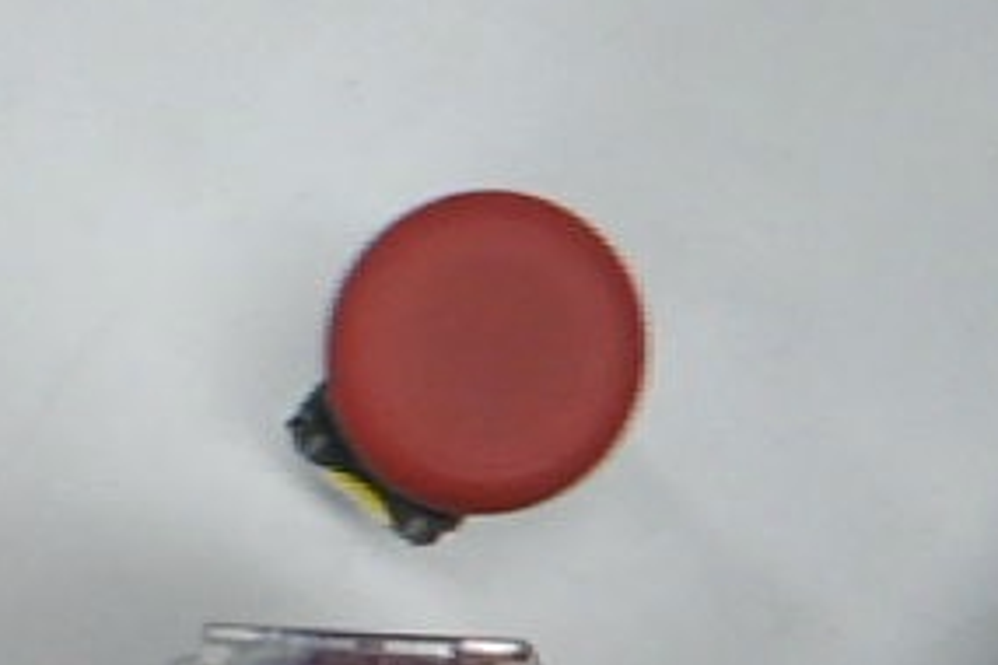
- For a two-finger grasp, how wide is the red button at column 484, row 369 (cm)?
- 4 cm
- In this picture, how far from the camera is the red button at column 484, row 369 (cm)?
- 20 cm
